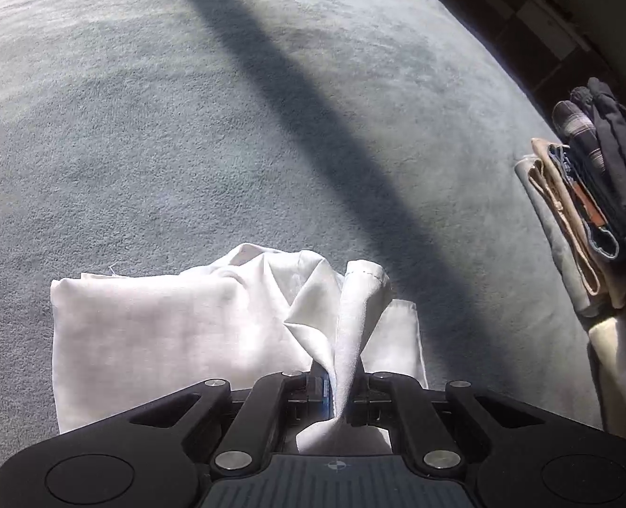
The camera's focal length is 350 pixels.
<question>Is the spot at pixel (102,226) out past 100mm from the camera? (Y/N)</question>
<answer>Y</answer>
<question>Is the white cloth at pixel (158,329) out past 300mm from the camera? (Y/N)</question>
<answer>N</answer>
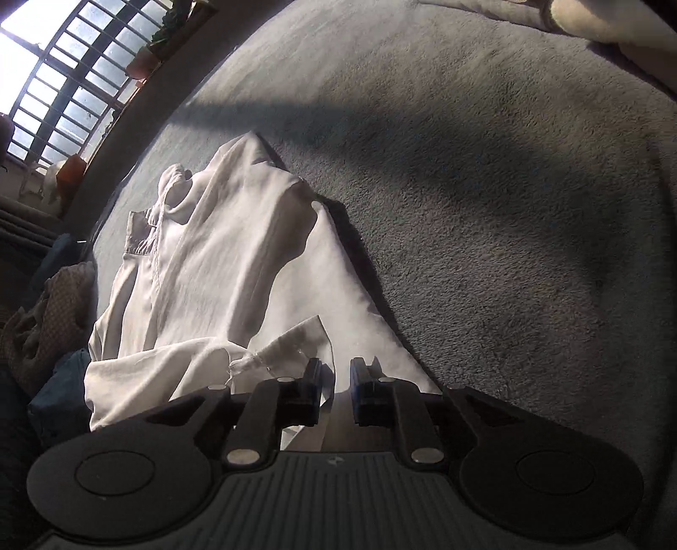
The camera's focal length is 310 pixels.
<question>Is the white garment at pixel (220,262) out past 400mm from the camera? (Y/N)</question>
<answer>N</answer>
<question>Is the spot at pixel (548,207) out past 80mm from the camera? (Y/N)</question>
<answer>Y</answer>
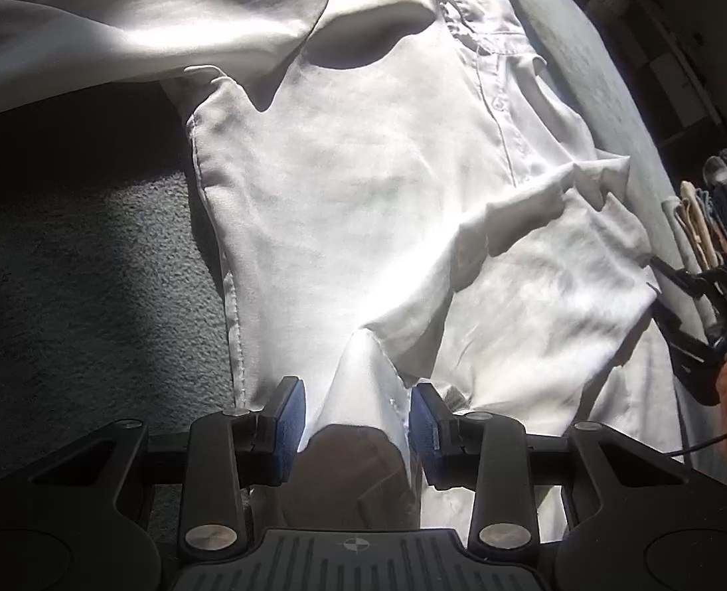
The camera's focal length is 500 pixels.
<question>Is the spot at pixel (131,390) out past 200mm from the camera? (Y/N)</question>
<answer>N</answer>
<question>Is the white shirt at pixel (390,186) out past 100mm from the camera? (Y/N)</question>
<answer>Y</answer>
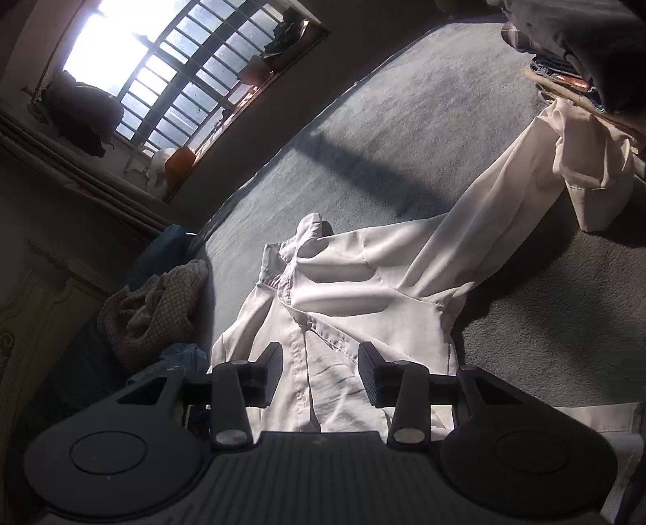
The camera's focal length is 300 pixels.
<question>Is the sleeve at pixel (539,176) out past 400mm from the camera? (Y/N)</question>
<answer>N</answer>
<question>Is the spot at pixel (99,358) out past 1700mm from the camera? (Y/N)</question>
<answer>N</answer>
